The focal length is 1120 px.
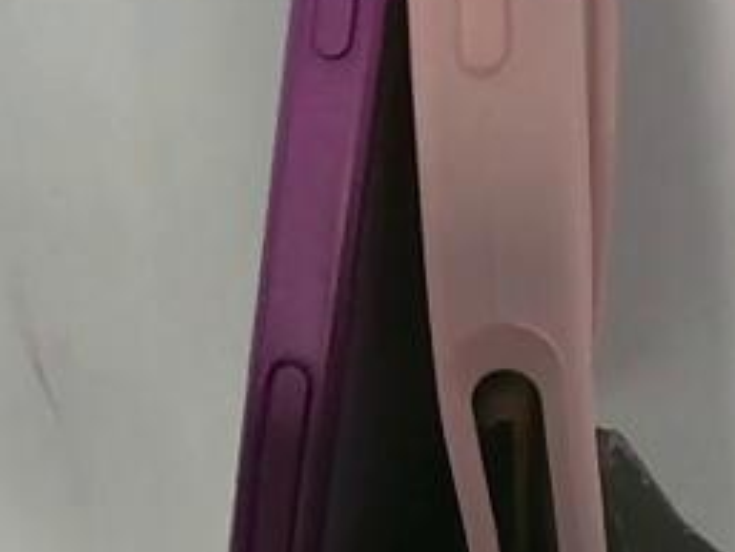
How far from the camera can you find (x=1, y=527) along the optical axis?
0.20 metres

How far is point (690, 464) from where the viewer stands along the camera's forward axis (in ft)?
0.51

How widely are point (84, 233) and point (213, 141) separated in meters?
0.03

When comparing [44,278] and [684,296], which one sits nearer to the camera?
[684,296]

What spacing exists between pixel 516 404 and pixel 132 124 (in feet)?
0.35

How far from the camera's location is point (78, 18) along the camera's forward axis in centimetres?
17.5

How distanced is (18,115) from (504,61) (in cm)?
12.2

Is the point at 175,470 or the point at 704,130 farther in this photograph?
the point at 175,470

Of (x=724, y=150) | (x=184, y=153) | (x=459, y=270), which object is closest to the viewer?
(x=459, y=270)

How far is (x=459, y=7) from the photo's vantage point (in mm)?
76

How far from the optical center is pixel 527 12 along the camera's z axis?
0.07 meters

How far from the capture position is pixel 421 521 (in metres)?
0.11

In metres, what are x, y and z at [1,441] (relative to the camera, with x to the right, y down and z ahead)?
(-0.059, 0.027, 0.193)

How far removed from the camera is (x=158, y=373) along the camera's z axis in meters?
0.18

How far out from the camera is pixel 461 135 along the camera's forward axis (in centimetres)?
7.8

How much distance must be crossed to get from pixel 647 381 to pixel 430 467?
54 millimetres

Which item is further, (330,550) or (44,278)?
(44,278)

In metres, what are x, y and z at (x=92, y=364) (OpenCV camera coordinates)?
(-0.042, 0.014, 0.184)

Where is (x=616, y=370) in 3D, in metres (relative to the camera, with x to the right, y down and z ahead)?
(0.035, 0.013, 0.156)

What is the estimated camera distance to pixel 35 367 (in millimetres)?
188

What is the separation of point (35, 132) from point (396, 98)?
0.332ft

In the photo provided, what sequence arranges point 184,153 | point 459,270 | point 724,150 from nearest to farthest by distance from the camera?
point 459,270, point 724,150, point 184,153
